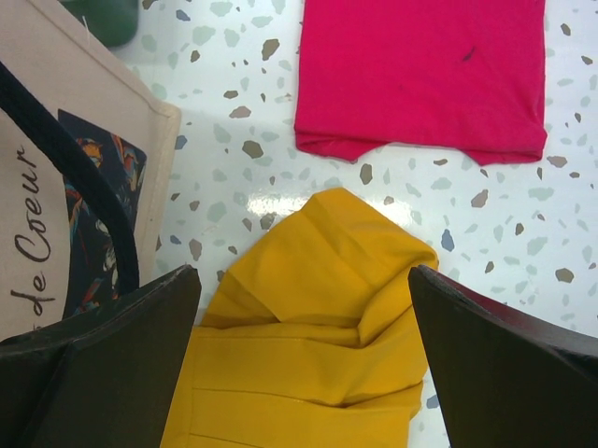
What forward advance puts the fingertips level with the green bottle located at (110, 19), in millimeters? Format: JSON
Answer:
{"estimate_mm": 261}
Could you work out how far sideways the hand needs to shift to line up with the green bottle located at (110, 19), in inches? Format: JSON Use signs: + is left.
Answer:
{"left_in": 6.7}
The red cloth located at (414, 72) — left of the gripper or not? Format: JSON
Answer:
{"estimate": false}
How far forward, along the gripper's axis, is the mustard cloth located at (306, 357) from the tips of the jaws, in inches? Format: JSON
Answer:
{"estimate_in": 1.2}
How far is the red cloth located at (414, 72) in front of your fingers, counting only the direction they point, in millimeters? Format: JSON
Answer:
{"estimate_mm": 257}
